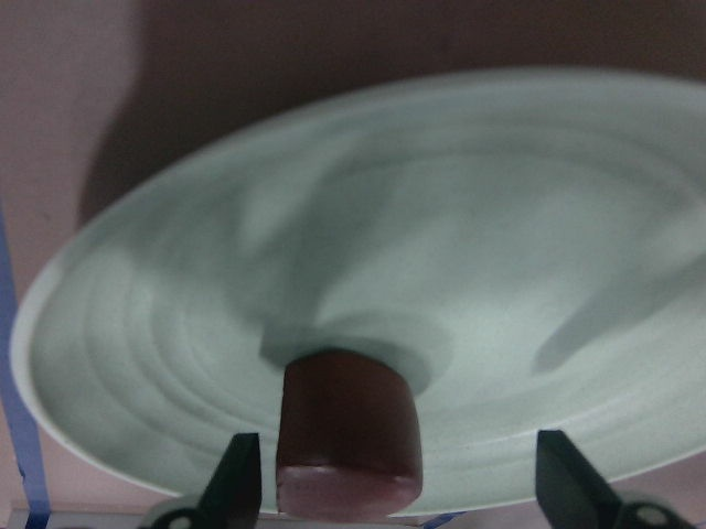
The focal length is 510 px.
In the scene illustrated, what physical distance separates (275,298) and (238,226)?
1.10 inches

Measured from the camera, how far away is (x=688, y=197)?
10.3cm

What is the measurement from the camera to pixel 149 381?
0.15 meters

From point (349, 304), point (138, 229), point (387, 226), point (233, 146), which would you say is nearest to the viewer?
point (233, 146)

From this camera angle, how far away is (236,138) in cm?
6.3

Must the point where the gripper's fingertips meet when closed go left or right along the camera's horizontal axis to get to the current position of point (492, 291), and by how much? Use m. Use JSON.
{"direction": "right", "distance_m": 0.022}

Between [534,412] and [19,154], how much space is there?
174mm

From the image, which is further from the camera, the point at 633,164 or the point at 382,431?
the point at 382,431

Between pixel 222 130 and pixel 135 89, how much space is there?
15 millimetres

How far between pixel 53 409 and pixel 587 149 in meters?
0.13

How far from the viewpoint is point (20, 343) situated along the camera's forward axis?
0.09 meters

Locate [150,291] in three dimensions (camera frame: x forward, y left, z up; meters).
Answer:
(0.116, 0.047, -0.006)

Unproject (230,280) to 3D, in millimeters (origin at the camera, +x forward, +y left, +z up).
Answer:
(119, 30, -4)

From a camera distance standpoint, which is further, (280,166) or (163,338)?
(163,338)

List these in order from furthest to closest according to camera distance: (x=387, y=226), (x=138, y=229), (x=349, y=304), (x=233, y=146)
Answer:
1. (x=349, y=304)
2. (x=387, y=226)
3. (x=138, y=229)
4. (x=233, y=146)

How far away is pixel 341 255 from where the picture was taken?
11.5 cm

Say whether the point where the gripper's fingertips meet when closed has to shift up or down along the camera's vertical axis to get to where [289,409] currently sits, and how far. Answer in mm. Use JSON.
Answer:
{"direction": "up", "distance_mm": 20}

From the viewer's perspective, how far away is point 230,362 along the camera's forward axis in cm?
14.8

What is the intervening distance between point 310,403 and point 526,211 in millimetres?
71

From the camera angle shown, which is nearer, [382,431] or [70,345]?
[70,345]

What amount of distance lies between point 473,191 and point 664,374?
10.6 centimetres

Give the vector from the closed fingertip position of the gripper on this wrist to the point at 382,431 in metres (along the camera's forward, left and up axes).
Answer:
(-0.029, 0.006, 0.015)

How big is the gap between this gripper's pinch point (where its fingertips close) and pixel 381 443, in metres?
0.03

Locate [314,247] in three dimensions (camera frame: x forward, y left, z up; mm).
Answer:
(112, 9, 4)

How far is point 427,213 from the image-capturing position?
0.346 feet

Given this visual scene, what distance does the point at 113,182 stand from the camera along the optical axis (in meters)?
0.10

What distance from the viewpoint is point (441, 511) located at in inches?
8.19
